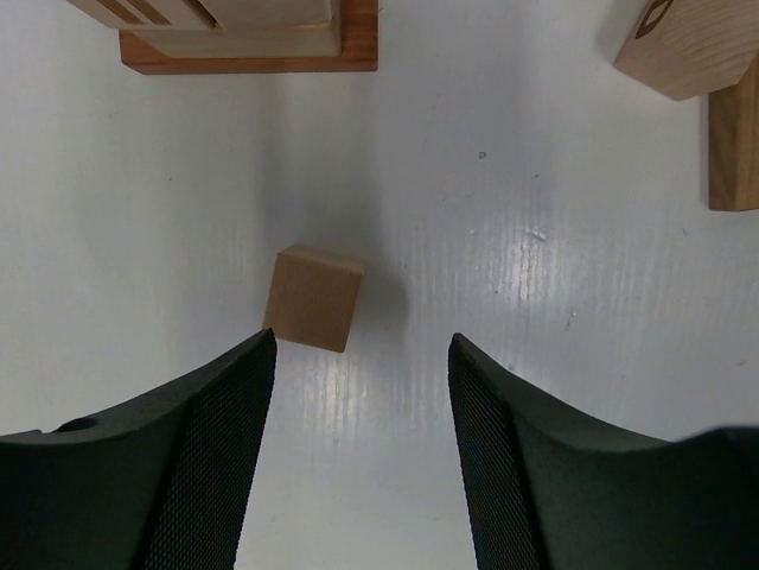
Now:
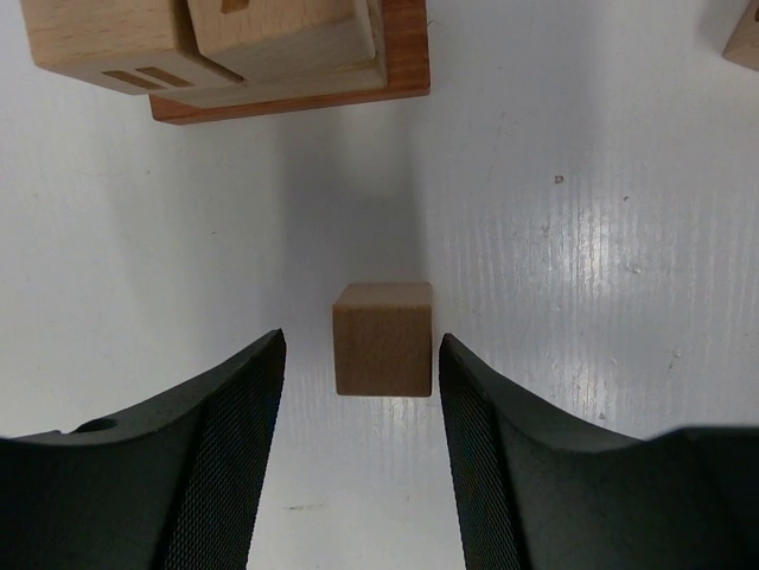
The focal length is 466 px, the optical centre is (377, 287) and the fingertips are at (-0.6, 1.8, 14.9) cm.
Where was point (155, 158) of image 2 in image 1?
[119, 103]
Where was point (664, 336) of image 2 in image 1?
[563, 297]
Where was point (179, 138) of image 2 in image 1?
[144, 87]
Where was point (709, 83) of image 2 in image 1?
[603, 86]
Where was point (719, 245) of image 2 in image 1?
[608, 221]
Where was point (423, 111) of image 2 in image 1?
[370, 85]
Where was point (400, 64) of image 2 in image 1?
[352, 38]
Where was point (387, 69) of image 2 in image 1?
[341, 39]
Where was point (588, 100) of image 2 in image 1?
[509, 90]
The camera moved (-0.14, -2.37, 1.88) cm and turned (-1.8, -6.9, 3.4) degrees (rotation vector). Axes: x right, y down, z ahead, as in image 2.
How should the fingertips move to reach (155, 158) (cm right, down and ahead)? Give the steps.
In image 1: (119, 103)
Lens distortion: small
With the camera's turn undone = (119, 103) rotated by (1.8, 6.9, -3.4) degrees = (175, 110)
Shift in y = 110 - 158 = -48 px
Pixels from centre = 110 - 287 = -177 px
Depth = (focal length * move down - pixels from centre * move ahead) / shift = (466 * (-2.37) - (-177) * 1.88) / (-48) = (-1104.42 - (-332.76)) / (-48) = -771.66 / (-48) = 16.1 cm
Right of the camera = (x - centre x) * depth / focal length = (155 - 377) * 16.1 / 466 = -7.7 cm
Down from the camera = (y - centre y) * depth / focal length = (158 - 287) * 16.1 / 466 = -4.5 cm
From the fingertips = (right, down, depth) - fingertips = (-7.7, -4.5, 16.1) - (-0.6, 1.8, 14.9) = (-7.1, -6.3, 1.2) cm
Would the fingertips close on that exact spot? no
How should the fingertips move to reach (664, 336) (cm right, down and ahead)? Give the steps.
In image 1: (563, 297)
Lens distortion: small
With the camera's turn undone = (563, 297) rotated by (1.8, 6.9, -3.4) degrees = (632, 269)
Shift in y = 269 - 336 = -67 px
Pixels from centre = 269 - 287 = -18 px
Depth = (focal length * move down - pixels from centre * move ahead) / shift = (466 * (-2.37) - (-18) * 1.88) / (-67) = (-1104.42 - (-33.84)) / (-67) = -1070.58 / (-67) = 16.0 cm
Right of the camera = (x - centre x) * depth / focal length = (664 - 377) * 16.0 / 466 = 9.9 cm
Down from the camera = (y - centre y) * depth / focal length = (336 - 287) * 16.0 / 466 = 1.7 cm
From the fingertips = (right, down, depth) - fingertips = (9.9, 1.7, 16.0) - (-0.6, 1.8, 14.9) = (10.5, -0.1, 1.1) cm
Would the fingertips close on that exact spot? no
